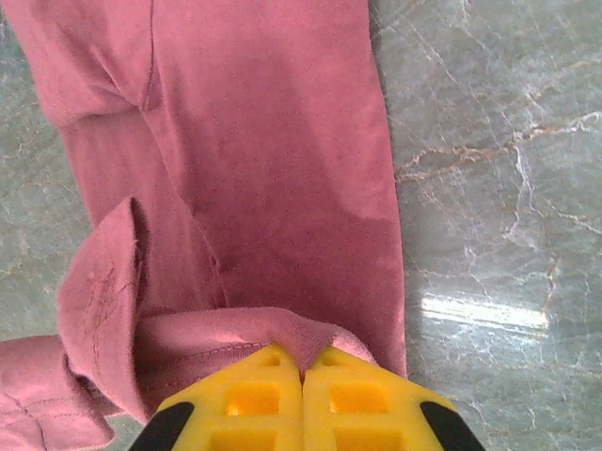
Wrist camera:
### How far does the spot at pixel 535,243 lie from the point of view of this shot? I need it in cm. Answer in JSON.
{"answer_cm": 15.4}

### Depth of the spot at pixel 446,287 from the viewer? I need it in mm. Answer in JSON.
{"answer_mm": 177}

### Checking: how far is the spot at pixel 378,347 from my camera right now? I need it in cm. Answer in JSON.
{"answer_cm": 18.6}

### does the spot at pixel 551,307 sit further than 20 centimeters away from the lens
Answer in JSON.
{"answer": false}

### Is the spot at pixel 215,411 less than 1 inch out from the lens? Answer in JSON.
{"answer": false}

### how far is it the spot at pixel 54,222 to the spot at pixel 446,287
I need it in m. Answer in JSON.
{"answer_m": 0.283}

